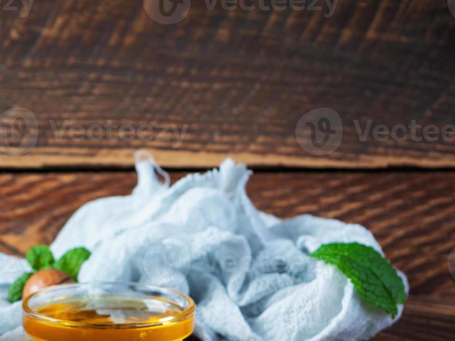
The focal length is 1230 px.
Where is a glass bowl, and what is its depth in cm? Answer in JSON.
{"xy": [108, 328], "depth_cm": 47.5}
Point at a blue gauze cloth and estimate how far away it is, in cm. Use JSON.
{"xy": [210, 266], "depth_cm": 57.1}
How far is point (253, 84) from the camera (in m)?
0.654
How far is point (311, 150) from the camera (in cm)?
66.7
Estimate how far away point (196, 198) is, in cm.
57.8
